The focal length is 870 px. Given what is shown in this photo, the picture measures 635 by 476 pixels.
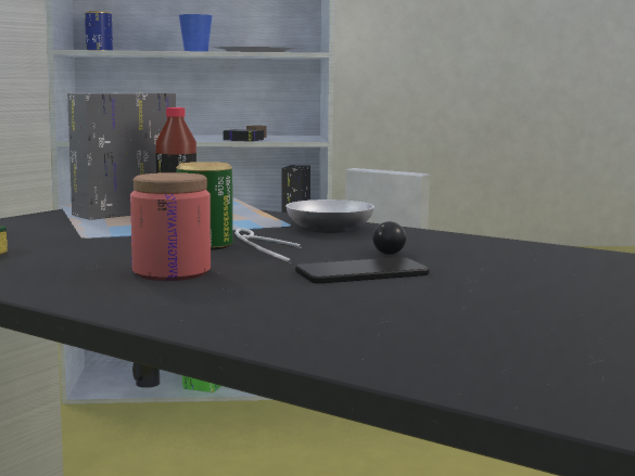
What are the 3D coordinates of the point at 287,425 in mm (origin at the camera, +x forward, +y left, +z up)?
(2258, 79, -485)

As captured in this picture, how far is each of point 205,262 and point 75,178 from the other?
1.582 feet

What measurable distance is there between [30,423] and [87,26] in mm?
1114

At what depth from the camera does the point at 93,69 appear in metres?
2.49

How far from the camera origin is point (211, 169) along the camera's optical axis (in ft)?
3.66

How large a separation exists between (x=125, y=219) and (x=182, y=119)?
7.14 inches

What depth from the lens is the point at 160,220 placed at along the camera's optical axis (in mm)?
949

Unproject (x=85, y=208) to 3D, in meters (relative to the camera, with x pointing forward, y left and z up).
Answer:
(1.361, 0.365, 0.046)

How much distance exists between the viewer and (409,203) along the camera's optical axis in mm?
2934

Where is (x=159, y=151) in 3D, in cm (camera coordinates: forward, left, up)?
(134.7, 24.7, 13.5)

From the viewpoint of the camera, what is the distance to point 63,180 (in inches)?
92.31

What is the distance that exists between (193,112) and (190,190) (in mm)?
1626

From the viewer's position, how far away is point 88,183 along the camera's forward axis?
1.34m

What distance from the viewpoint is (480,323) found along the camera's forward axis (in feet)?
2.67

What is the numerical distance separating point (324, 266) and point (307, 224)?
0.813ft

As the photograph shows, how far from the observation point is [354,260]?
1.04 m

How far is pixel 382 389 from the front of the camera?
640mm
